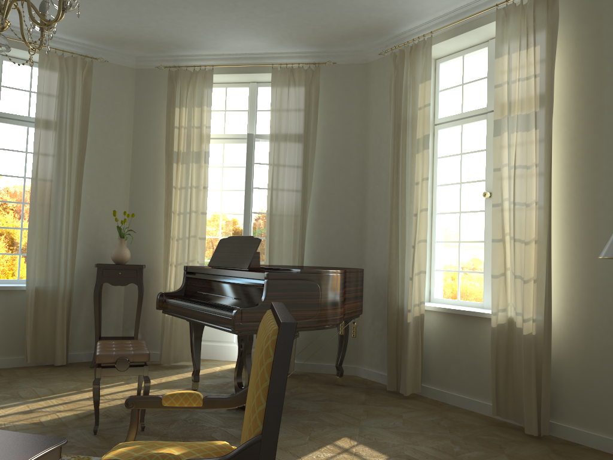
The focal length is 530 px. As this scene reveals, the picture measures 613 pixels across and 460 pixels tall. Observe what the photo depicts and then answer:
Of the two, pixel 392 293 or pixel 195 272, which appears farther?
pixel 392 293

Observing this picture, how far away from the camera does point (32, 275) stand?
5.60 metres

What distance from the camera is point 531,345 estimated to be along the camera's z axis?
4.00 m

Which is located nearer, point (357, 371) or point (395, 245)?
point (395, 245)

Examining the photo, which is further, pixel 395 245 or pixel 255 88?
pixel 255 88

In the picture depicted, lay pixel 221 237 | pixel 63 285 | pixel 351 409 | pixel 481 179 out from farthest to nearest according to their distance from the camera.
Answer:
pixel 221 237 → pixel 63 285 → pixel 481 179 → pixel 351 409

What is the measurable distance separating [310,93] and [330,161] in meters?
0.78

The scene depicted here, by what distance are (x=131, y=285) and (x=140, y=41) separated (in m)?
2.80

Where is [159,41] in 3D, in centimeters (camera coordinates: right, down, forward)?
(-163, -209, 588)

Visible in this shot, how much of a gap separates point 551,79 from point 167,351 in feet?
15.3

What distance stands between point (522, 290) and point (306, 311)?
1.68m

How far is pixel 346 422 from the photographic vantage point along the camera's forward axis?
414 centimetres

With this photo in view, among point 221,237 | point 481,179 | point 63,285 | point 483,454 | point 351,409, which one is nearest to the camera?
point 483,454

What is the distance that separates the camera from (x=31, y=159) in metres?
6.06

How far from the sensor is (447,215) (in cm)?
536

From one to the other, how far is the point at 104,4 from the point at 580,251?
470 cm

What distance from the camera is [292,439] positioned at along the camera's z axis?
372 centimetres

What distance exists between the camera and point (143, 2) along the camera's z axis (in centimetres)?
496

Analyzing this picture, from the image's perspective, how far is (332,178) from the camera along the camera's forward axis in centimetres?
600

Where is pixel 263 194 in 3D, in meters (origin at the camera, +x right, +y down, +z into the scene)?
(-0.50, -0.42, 6.22)

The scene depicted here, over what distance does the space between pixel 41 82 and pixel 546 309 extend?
212 inches

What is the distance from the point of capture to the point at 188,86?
20.2 feet

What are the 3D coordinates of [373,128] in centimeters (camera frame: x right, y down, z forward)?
(74, -112, 586)
